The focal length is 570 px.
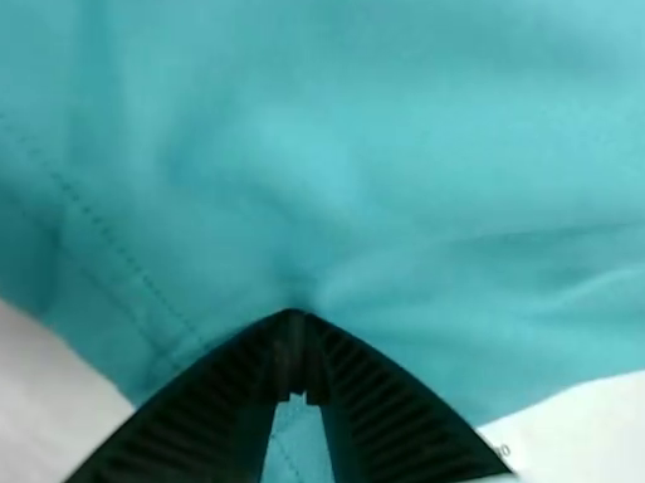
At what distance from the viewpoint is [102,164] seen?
0.11 metres

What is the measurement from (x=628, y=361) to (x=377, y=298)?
6.2 centimetres

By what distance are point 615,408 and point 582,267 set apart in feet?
0.16

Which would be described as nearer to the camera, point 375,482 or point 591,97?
point 375,482

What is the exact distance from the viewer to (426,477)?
0.268ft

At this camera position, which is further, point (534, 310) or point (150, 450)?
point (534, 310)

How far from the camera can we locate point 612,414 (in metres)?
0.15

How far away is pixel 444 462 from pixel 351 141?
6.0cm

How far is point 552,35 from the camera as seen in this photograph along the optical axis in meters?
0.10

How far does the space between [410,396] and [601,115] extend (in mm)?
66

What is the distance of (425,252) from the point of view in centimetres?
11.8

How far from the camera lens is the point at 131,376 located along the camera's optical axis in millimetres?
122

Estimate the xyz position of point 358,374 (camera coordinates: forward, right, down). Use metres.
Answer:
(0.103, 0.007, 0.024)

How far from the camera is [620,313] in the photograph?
12.6 centimetres

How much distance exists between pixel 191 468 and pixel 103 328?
0.04 metres

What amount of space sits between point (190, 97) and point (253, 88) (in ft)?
0.04

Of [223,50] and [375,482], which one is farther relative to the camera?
[223,50]

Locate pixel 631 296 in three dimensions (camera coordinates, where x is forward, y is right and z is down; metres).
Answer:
(0.125, 0.068, 0.012)

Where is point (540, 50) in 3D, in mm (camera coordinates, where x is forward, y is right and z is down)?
(106, 40, -35)

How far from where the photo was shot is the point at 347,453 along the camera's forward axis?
0.290ft

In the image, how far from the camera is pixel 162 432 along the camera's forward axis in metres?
0.09
